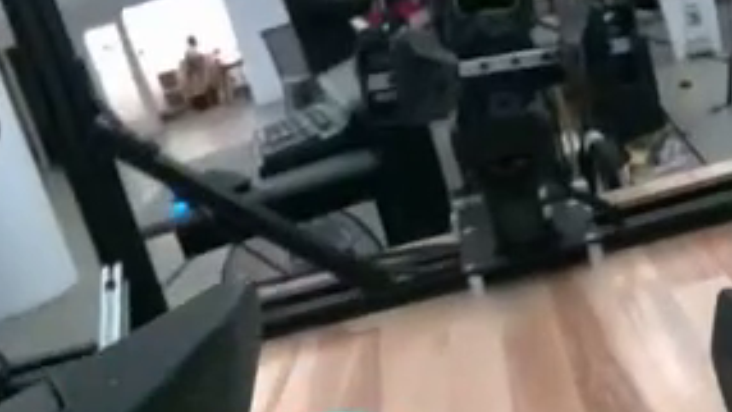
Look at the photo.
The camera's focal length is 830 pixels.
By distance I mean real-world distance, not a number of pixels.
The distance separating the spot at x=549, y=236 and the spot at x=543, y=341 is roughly fifteen centimetres.
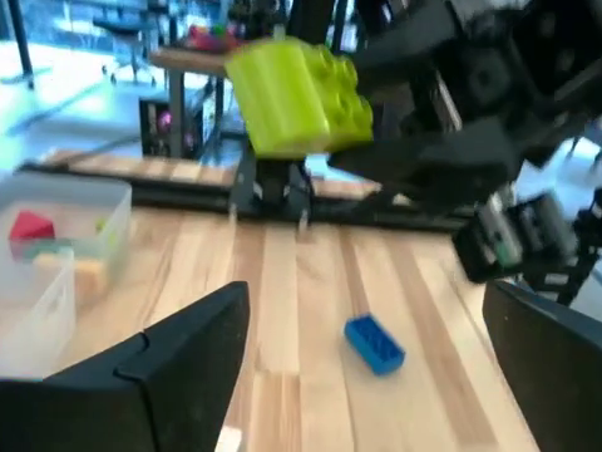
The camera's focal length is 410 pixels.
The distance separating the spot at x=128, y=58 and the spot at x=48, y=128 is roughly one hundred sixty centimetres.
